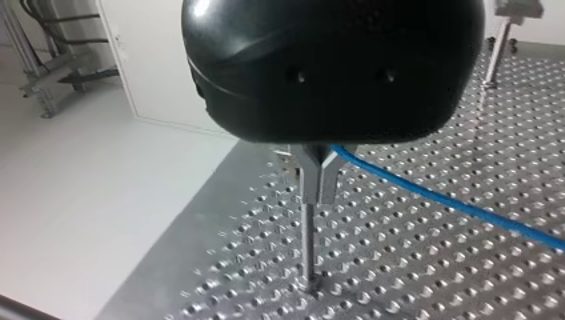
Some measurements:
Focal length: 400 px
Report the depth value at the spot at (53, 207). Measure in inches. 54.6 in
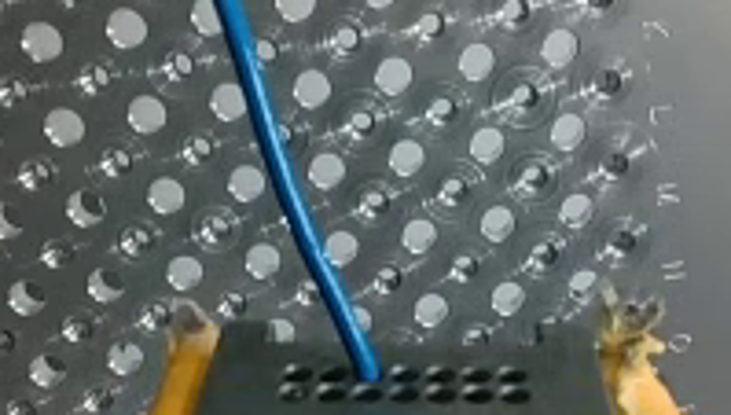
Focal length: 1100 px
Report the depth value at the spot at (34, 302). Measure in inches. 12.4 in
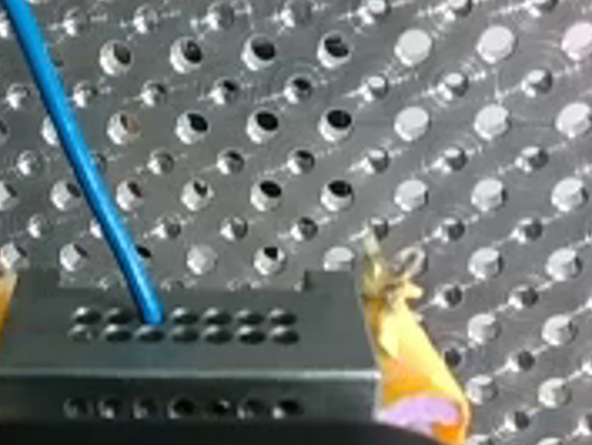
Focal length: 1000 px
Report the depth value at the spot at (98, 118). Measure in inches. 10.9 in
